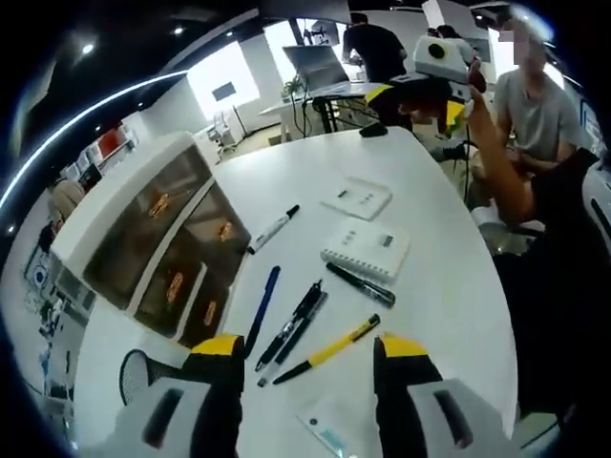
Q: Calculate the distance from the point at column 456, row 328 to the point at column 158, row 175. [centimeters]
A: 37.0 cm
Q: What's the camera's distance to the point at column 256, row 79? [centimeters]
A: 324.4 cm
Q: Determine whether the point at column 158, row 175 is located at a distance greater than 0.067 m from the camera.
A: yes
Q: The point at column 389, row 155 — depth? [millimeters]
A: 438 mm
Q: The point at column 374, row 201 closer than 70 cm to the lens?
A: yes
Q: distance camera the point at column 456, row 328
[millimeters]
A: 164 mm
